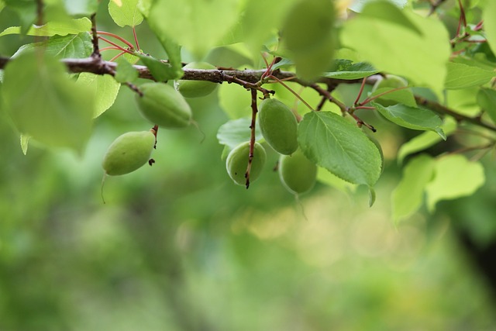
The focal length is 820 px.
Question: What is the depth value of the unripe plum at [278, 125]?
Answer: It's roughly 46.4 centimetres from the lens.

Question: What is the depth value of the green leaf at [339, 147]?
Answer: It's roughly 45.7 centimetres from the lens.

Question: What is the depth value of the surface at [117, 149]?
Answer: It's roughly 45.6 centimetres from the lens.

